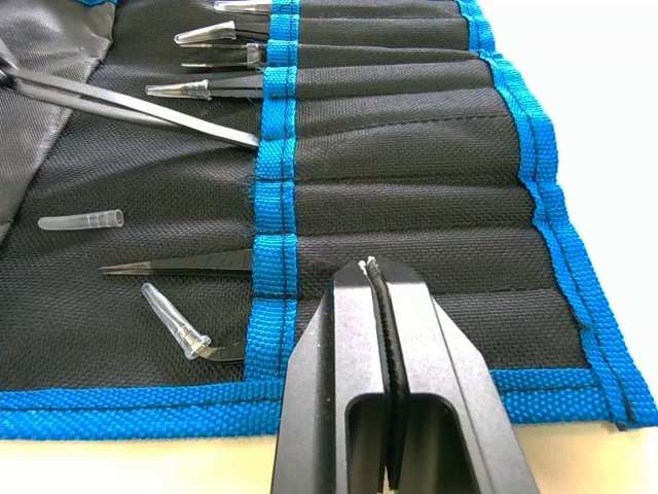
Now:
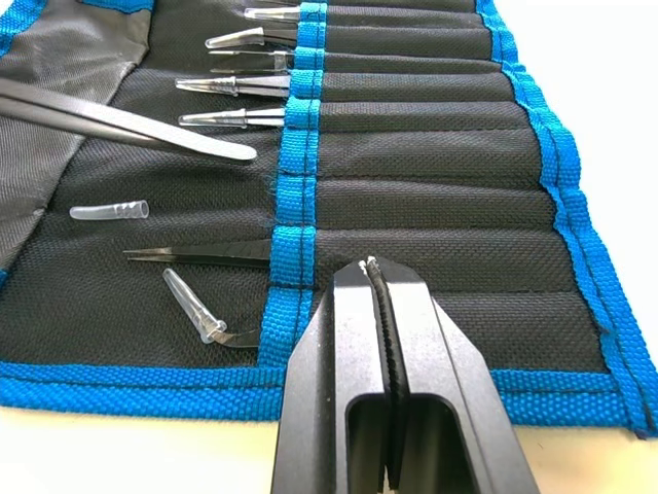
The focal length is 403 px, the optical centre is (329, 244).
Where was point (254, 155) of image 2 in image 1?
moved
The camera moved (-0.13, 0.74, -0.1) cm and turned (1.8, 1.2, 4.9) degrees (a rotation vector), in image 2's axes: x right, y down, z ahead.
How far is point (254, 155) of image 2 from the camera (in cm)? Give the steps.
Match in image 1: it moved, so can't triangulate
Estimated depth ≈ 12.7 cm
